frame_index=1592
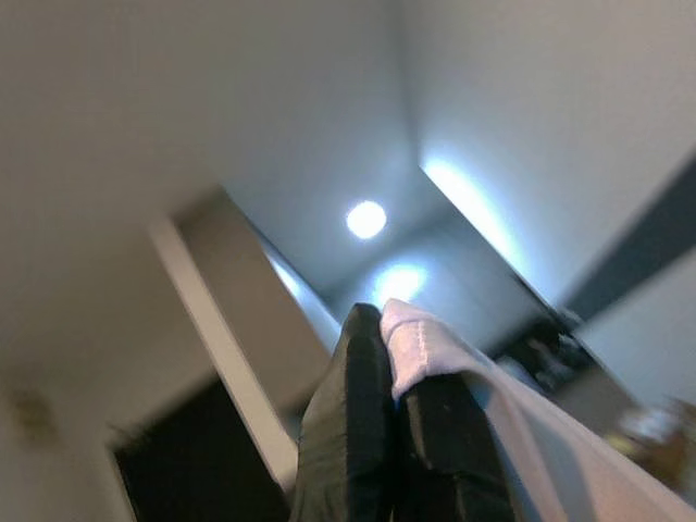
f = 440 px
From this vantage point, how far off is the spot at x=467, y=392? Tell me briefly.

7.5 cm, roughly.

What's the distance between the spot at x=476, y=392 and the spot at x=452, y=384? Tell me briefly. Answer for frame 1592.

Looks like 0.5 cm.

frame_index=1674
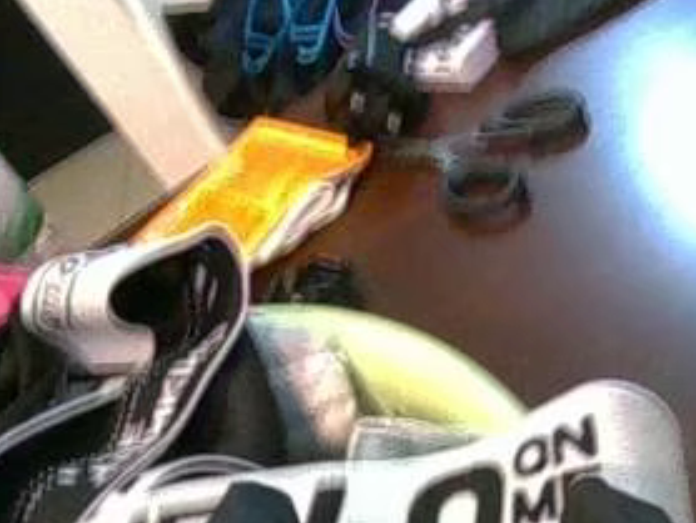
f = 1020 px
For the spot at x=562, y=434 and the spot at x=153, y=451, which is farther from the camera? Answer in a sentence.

The spot at x=153, y=451 is farther.

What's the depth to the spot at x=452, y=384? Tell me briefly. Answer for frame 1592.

About 7.4 cm.

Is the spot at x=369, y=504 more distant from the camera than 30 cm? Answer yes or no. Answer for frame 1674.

no

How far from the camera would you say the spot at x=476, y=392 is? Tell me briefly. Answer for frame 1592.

7.5 cm from the camera.

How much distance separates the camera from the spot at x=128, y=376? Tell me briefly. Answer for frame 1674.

About 24.1 cm from the camera.

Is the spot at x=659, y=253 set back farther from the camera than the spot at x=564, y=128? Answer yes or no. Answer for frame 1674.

no

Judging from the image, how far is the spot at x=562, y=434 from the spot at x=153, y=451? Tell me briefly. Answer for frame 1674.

11.6 cm or so.

